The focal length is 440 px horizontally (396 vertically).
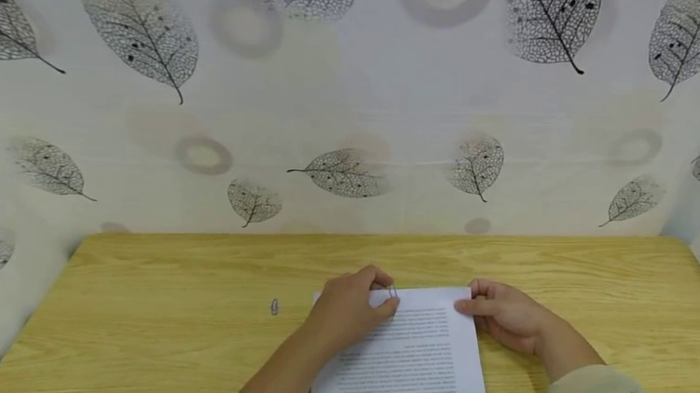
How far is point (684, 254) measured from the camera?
25.76 inches

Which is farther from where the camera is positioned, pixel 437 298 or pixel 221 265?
pixel 221 265

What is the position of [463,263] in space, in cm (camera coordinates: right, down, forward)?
(17.7, 11.6, 66.7)

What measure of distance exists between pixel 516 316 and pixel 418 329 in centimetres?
12.7

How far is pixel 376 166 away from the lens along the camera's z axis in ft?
2.03

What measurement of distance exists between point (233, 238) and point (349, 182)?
0.757ft

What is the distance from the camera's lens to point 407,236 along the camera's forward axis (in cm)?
72.0

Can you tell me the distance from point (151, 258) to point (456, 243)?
1.564ft

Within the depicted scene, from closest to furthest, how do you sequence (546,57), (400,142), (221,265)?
1. (546,57)
2. (400,142)
3. (221,265)

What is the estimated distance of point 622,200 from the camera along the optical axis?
645 mm

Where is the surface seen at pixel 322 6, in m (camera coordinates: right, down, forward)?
(-0.025, -0.209, 0.459)

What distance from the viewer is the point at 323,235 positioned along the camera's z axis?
72.8 centimetres

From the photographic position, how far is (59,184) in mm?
663

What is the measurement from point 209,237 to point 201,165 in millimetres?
171

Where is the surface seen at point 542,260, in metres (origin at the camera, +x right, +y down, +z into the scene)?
(0.304, 0.112, 0.663)

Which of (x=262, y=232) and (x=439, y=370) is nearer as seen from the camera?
(x=439, y=370)

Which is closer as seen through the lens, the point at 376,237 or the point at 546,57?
the point at 546,57

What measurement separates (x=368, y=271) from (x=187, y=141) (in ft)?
0.97

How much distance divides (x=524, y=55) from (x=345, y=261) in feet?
1.32

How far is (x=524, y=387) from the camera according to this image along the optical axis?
1.680 feet

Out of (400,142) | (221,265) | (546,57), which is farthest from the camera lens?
(221,265)

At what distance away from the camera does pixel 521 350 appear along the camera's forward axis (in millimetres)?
526

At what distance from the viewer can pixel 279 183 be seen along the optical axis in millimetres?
646
